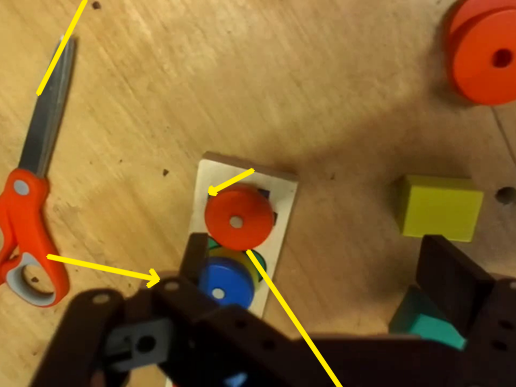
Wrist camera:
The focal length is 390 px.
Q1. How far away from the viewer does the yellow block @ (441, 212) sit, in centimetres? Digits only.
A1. 19.3

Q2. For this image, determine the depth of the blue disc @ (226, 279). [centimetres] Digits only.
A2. 21.2

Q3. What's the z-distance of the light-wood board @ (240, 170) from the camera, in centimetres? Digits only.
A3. 20.9

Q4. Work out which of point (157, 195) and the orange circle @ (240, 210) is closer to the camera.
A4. orange circle @ (240, 210)

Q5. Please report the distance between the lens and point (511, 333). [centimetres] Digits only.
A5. 9.1

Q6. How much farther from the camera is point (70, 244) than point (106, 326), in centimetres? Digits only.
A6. 16.8

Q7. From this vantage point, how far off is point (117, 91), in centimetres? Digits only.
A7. 21.4

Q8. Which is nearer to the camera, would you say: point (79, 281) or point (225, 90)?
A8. point (225, 90)

